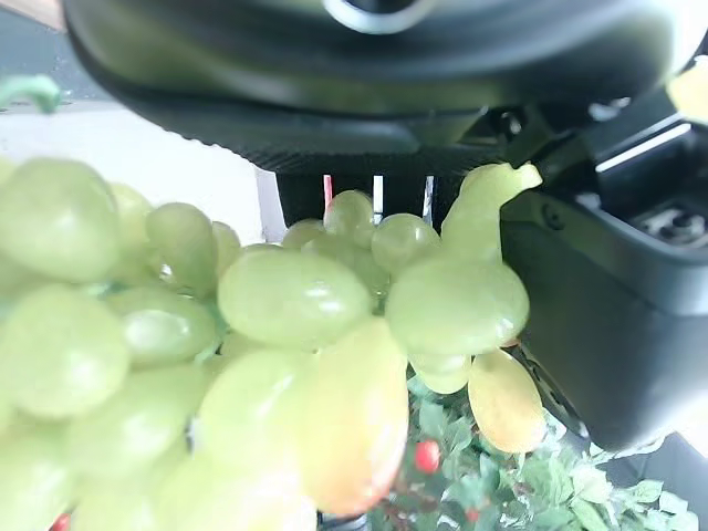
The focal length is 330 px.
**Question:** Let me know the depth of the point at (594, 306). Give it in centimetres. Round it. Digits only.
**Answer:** 6

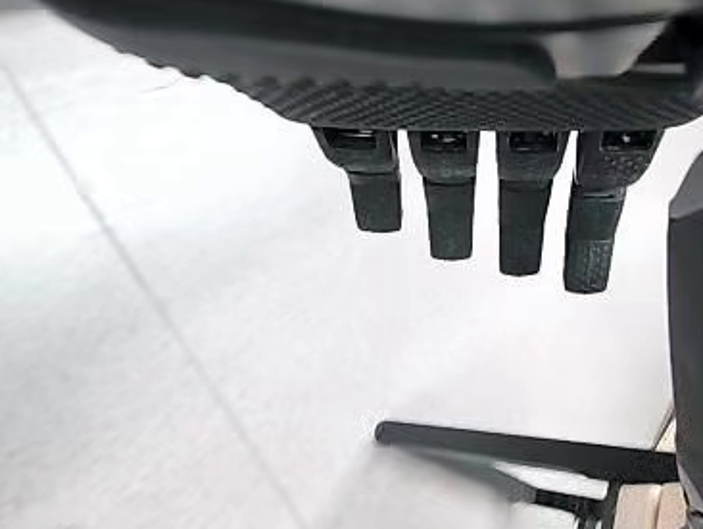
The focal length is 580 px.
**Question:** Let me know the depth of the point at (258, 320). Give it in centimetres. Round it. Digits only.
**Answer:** 62

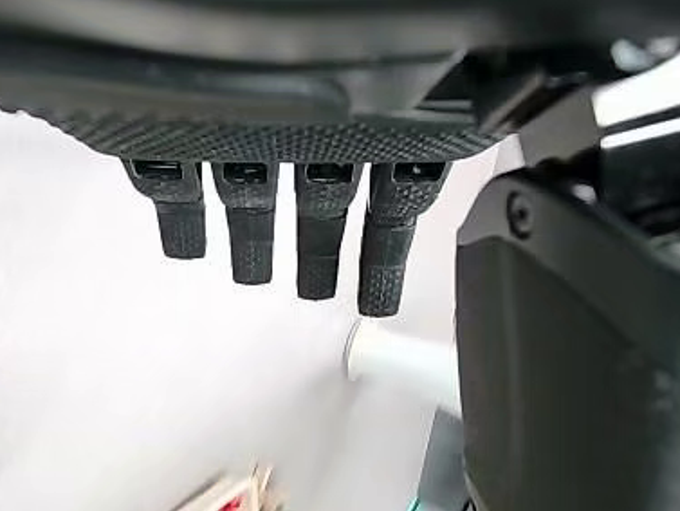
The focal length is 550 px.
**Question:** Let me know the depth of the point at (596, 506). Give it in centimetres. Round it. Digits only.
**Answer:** 6

